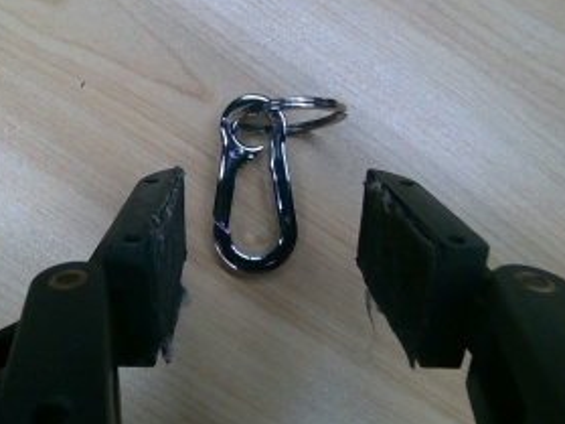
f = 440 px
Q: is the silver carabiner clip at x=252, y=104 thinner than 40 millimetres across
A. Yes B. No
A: A.
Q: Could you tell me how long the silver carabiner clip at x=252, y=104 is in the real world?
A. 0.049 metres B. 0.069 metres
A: A.
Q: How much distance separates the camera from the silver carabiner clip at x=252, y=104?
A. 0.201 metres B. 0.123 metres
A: B.
